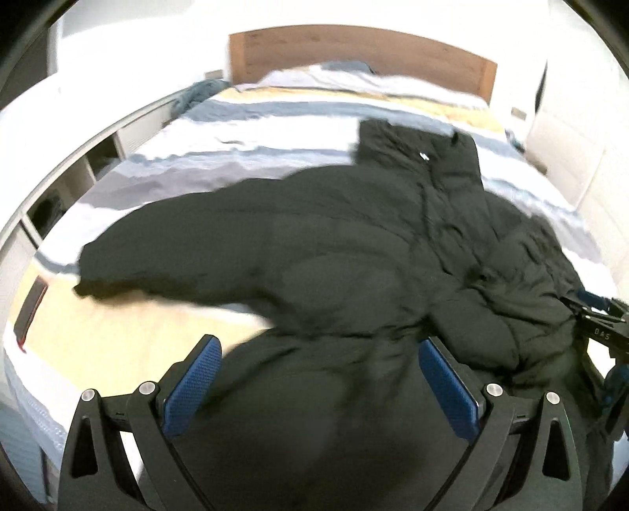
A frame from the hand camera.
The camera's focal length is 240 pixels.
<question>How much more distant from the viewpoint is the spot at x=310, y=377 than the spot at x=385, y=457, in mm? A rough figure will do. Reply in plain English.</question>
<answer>About 47 mm further away.</answer>
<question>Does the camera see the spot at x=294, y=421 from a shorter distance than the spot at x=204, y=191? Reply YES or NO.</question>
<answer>YES</answer>
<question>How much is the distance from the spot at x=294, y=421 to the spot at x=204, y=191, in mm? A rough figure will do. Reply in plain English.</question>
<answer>approx 437 mm</answer>
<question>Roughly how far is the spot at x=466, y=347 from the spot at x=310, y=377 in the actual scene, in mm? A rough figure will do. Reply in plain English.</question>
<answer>Just about 132 mm.</answer>
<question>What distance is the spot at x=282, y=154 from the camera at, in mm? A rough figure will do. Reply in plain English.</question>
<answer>I'd say 530 mm.</answer>
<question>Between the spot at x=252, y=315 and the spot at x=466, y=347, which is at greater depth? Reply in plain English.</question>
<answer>Probably the spot at x=252, y=315.</answer>
